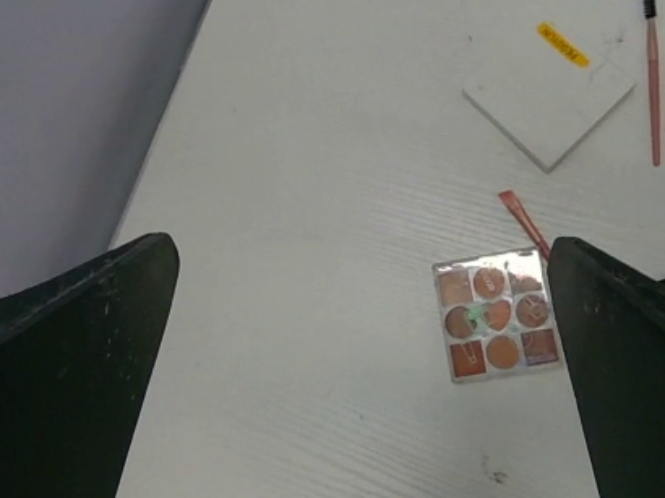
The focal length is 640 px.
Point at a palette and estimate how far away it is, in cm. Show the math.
Pixel: (495, 304)
Endpoints: (486, 255), (507, 373)
Size in the image = sqrt((507 - 486)**2 + (373 - 255)**2) = 120 px
Actual size ~ 6.9 cm
Depth = focal length * actual size / size in the image = 640 * 6.9 / 120 = 36.8 cm
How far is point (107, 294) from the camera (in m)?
0.114
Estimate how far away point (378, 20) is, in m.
0.439
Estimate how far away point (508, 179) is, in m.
0.395
